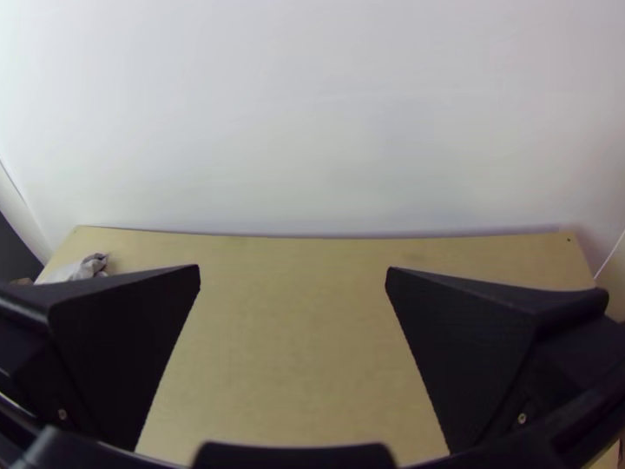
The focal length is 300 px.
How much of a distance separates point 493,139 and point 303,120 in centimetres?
26.7

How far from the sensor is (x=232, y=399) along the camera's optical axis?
32.6 centimetres

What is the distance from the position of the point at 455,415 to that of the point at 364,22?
34.9cm

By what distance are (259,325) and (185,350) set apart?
11.7cm

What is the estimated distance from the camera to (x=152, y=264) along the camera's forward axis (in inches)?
20.43

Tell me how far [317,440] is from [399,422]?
0.092 meters

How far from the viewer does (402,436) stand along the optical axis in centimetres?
26.4

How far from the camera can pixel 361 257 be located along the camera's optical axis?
453 mm

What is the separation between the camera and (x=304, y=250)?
19.15 inches

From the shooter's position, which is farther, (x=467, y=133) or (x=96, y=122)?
(x=96, y=122)

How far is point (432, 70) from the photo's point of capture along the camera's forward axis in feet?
0.962

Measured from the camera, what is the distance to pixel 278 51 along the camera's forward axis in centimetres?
31.0

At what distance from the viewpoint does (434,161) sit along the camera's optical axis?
38.7 centimetres

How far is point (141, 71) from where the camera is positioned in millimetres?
342

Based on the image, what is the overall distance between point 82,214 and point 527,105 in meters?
1.000

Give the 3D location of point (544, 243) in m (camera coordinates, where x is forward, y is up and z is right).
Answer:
(0.381, -0.029, 0.382)

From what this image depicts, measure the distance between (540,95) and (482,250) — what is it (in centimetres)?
24.4

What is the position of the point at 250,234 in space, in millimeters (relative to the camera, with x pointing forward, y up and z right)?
(564, 0, -118)

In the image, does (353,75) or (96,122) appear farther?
(96,122)

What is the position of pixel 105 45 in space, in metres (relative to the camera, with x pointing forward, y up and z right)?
(0.303, 0.280, -0.316)

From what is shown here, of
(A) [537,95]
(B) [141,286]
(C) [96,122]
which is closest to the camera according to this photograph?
(B) [141,286]

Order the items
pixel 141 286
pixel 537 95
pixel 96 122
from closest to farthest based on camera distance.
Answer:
pixel 141 286 → pixel 537 95 → pixel 96 122

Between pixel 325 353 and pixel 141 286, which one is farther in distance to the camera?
pixel 325 353
